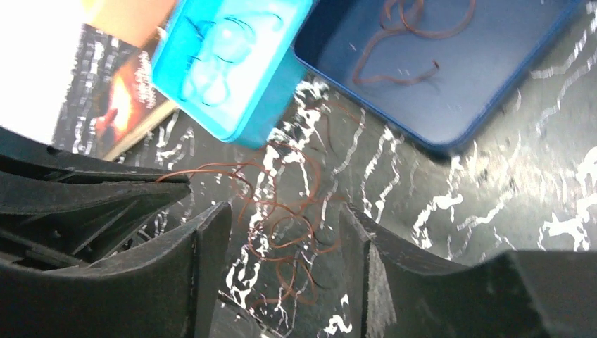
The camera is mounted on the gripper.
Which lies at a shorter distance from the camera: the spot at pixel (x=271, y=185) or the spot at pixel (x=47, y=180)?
The spot at pixel (x=47, y=180).
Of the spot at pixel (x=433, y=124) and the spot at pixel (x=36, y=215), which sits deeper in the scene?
The spot at pixel (x=433, y=124).
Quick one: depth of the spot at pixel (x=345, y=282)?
30.5 cm.
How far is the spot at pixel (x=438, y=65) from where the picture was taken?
27.9 cm.
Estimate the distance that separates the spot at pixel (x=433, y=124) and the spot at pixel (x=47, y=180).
28.6 cm.
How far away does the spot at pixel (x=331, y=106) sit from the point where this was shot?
33.2 cm.
